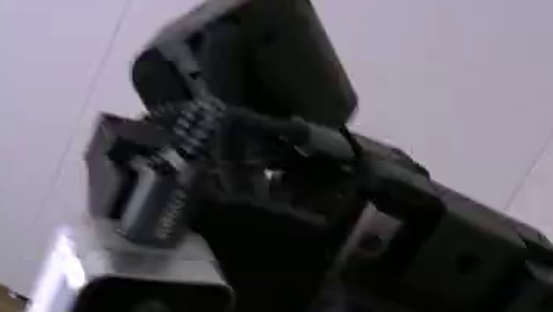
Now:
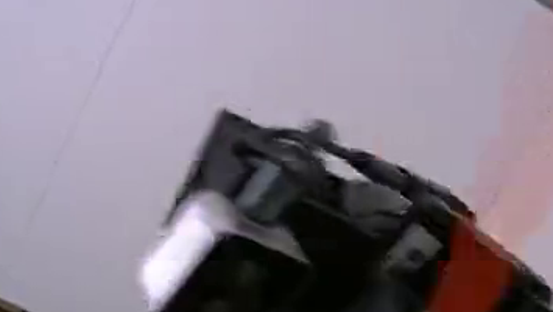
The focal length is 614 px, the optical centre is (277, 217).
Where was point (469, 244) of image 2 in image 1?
moved
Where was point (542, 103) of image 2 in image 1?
out of view
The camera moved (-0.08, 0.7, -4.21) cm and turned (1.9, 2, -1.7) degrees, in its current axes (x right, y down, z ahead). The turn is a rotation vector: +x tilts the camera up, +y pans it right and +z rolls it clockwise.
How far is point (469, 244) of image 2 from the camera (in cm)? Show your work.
Match in image 1: it moved, so can't triangulate
Depth by eye ≈ 21.4 cm
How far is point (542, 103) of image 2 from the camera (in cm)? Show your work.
Match in image 1: out of view, so can't triangulate
Depth by eye ≈ 89.8 cm
